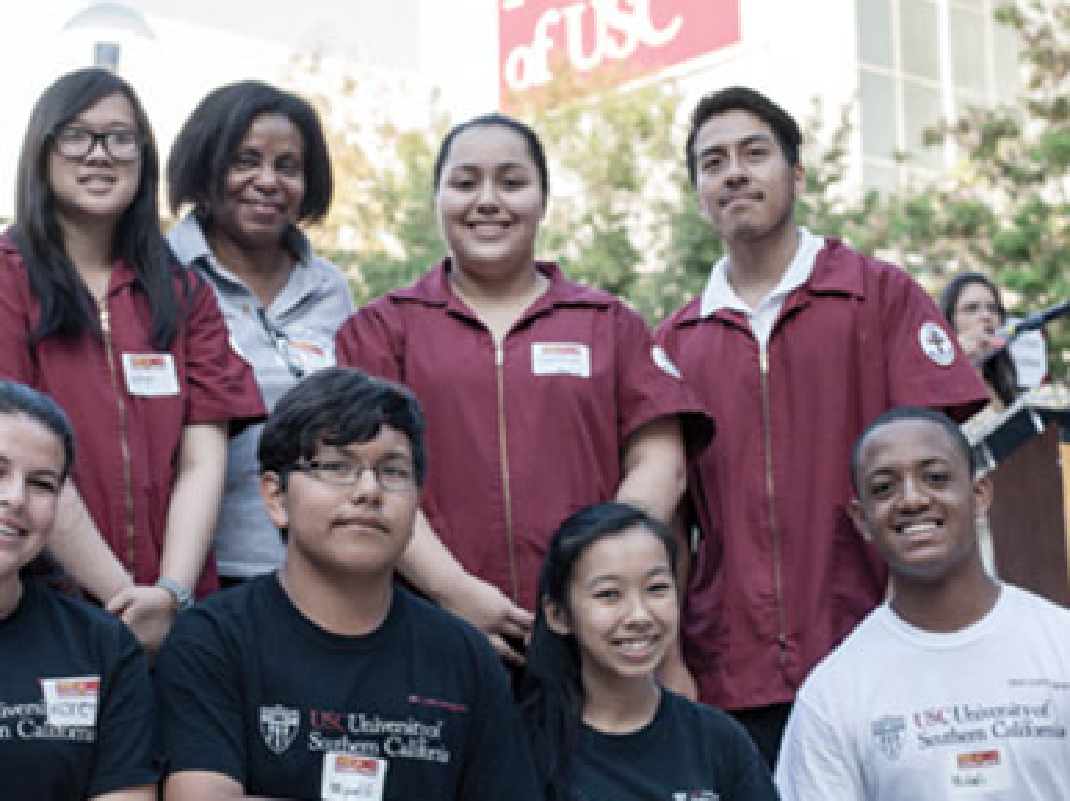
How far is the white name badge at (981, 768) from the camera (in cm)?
334.8
